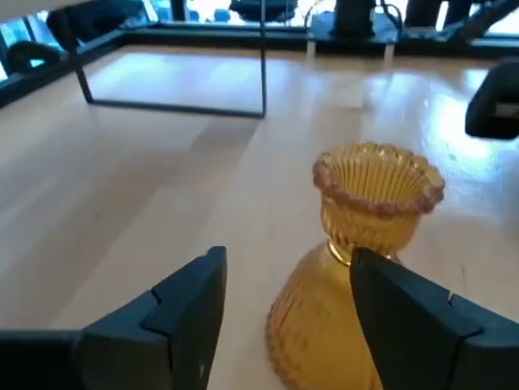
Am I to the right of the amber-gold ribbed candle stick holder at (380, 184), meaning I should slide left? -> No
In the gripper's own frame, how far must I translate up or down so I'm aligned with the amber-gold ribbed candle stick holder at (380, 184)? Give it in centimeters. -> 2.1 centimeters up
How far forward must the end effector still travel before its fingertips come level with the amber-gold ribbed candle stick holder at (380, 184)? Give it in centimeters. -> 1.3 centimeters
